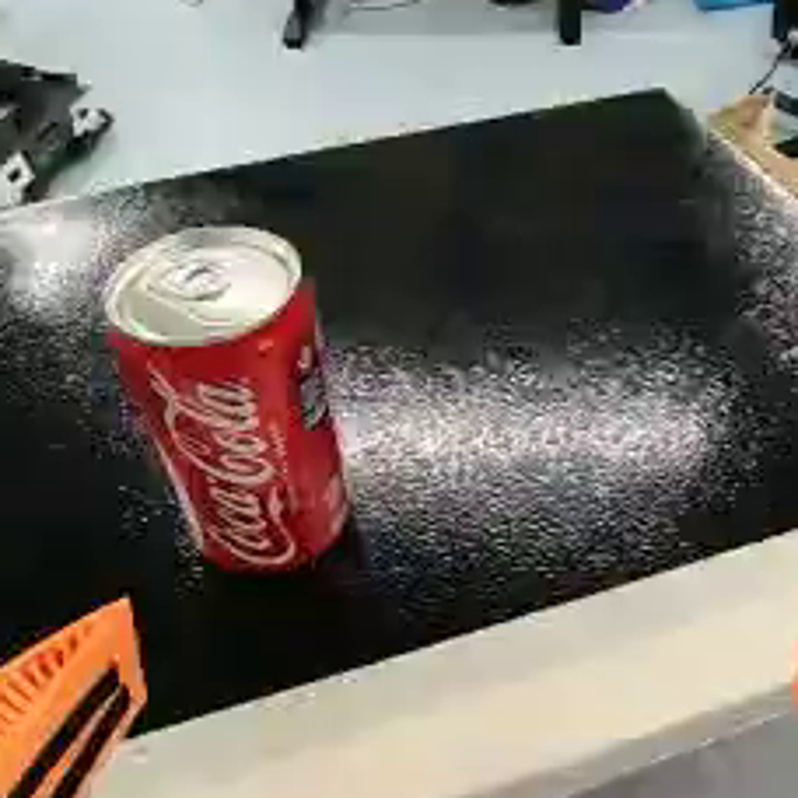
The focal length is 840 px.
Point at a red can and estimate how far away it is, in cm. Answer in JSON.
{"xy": [211, 313], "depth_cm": 22.3}
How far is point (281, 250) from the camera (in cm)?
24.1
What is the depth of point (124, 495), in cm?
31.5
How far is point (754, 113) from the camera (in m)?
1.640
